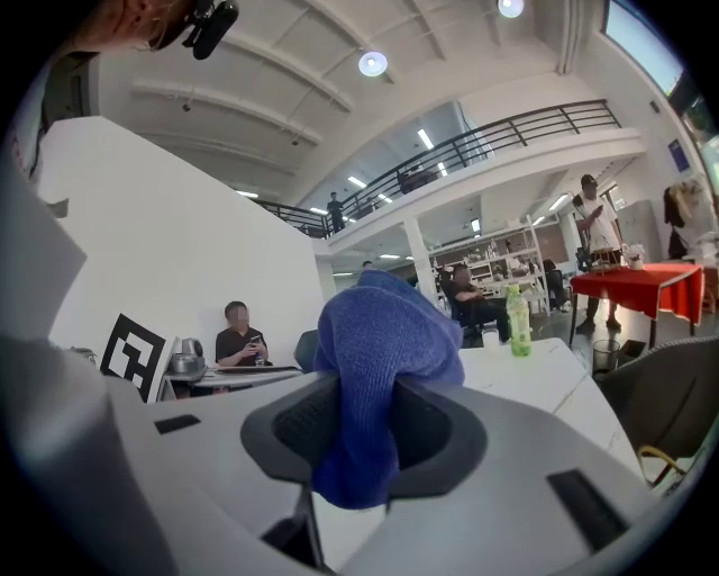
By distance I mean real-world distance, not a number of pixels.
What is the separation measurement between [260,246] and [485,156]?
14.744 feet

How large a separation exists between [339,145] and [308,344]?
5508mm

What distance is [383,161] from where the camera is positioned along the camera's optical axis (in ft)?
17.144

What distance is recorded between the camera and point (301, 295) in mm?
2121

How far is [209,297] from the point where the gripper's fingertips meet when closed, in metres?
1.825

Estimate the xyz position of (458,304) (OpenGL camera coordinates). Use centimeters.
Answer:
(123.2, -20.7, -201.1)

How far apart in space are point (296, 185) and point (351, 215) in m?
2.966

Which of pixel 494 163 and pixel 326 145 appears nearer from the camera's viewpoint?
pixel 494 163

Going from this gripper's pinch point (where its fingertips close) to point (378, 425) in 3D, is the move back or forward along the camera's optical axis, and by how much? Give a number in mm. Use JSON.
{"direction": "back", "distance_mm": 22}

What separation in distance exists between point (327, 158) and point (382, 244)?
3365 millimetres

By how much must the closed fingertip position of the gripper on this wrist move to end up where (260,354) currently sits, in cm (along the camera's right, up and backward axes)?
(-82.3, -48.3, -108.3)

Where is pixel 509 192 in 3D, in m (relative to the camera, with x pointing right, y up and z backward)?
(2.918, 1.905, -2.484)

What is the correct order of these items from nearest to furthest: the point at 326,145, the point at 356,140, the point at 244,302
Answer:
the point at 244,302
the point at 356,140
the point at 326,145

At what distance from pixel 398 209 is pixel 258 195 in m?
5.950

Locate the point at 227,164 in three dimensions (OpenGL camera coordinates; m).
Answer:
(-4.602, 4.186, -4.048)

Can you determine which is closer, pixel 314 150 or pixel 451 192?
pixel 451 192

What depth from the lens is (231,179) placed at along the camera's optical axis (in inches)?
187.64

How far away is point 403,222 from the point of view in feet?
10.821

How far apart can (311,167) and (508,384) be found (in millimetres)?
6759

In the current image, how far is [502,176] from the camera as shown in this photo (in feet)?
6.748

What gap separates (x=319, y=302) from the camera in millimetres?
2332

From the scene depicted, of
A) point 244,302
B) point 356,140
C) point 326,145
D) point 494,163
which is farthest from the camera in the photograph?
point 326,145

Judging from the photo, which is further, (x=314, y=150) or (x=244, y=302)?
(x=314, y=150)

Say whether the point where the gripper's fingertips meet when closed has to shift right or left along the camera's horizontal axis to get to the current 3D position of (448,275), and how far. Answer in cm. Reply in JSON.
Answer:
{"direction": "right", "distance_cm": 125.6}

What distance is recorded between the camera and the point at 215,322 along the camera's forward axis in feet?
4.099

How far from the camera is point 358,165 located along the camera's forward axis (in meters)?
5.282

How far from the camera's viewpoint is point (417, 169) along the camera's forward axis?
135.44 inches
